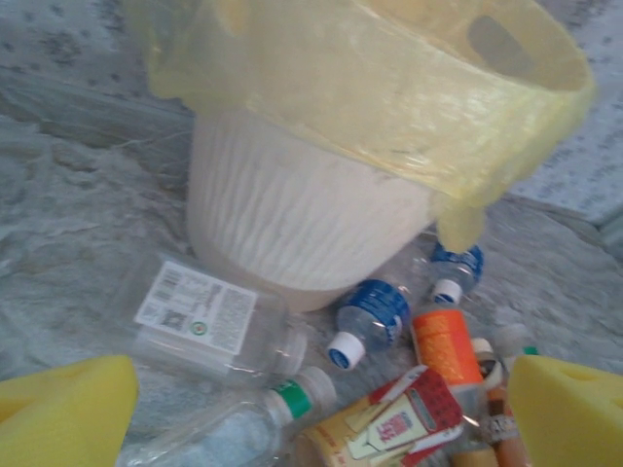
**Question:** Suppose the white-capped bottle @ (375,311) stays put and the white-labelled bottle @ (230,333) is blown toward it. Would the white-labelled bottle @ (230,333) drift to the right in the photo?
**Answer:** yes

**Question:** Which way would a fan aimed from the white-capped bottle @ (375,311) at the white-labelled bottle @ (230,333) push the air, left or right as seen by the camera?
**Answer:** left

